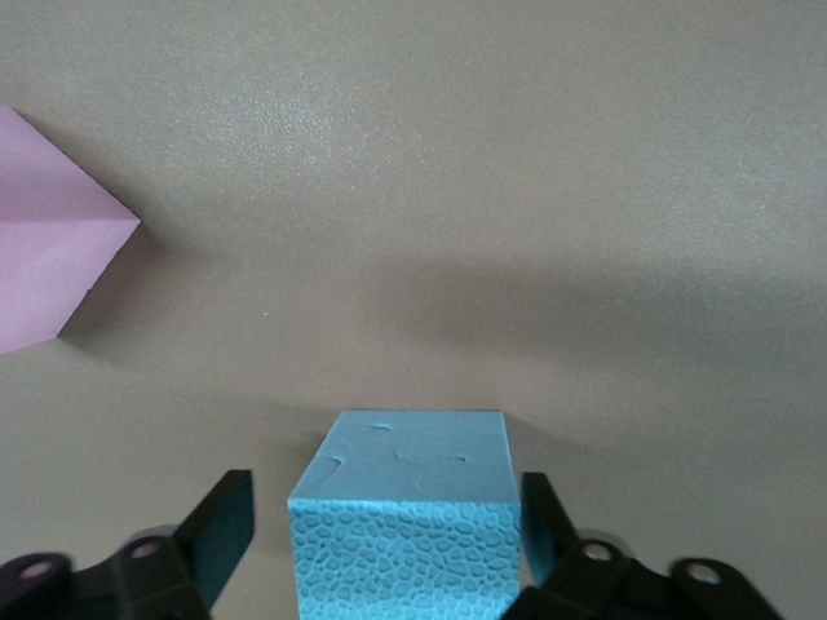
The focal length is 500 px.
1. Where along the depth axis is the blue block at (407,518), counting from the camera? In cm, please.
12.7 centimeters
